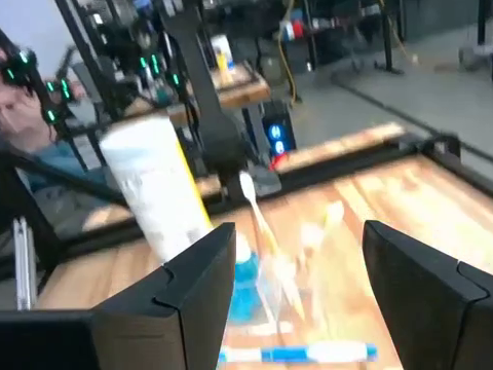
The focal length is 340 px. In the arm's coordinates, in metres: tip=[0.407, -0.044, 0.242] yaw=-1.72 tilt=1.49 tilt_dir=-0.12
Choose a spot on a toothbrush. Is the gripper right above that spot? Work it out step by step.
Toothbrush: at (339, 350)
Where the gripper would land: below the picture
Gap right in the picture ≈ -0.011 m
Gap up in the picture ≈ 0.139 m
Picture right, in the arm's axes = (cos(yaw), sin(yaw)) = (cos(-1.72), sin(-1.72)) = (-0.149, -0.989)
Picture up, in the arm's axes = (-sin(yaw), cos(yaw)) = (0.989, -0.149)
Move = gap right · picture right + gap up · picture up = -0.011 · (-0.149, -0.989) + 0.139 · (0.989, -0.149) = (0.139, -0.010) m
Target = tip + move = (0.407, -0.044) + (0.139, -0.010) = (0.546, -0.054) m
Length of the move = √(0.139² + (-0.010)²) = 0.139 m
Lined up (within 0.02 m)? 0.139 ≥ 0.02, so no
